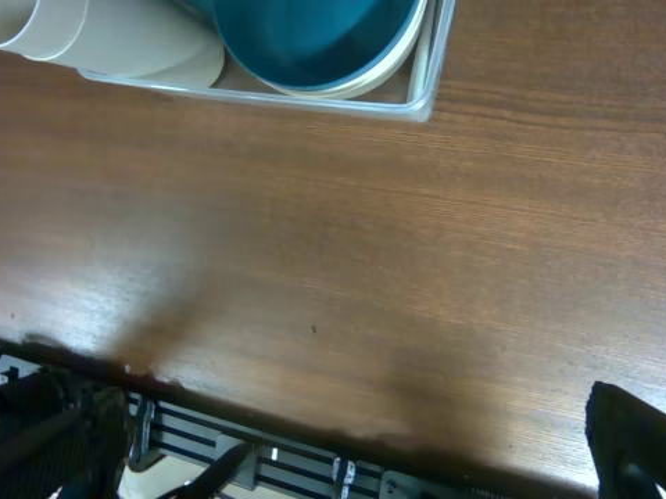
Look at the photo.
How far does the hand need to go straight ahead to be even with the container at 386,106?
Estimated 253 mm.

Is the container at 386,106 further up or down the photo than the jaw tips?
The container at 386,106 is further up in the photo.

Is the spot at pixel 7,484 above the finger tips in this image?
No.

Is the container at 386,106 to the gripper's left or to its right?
right

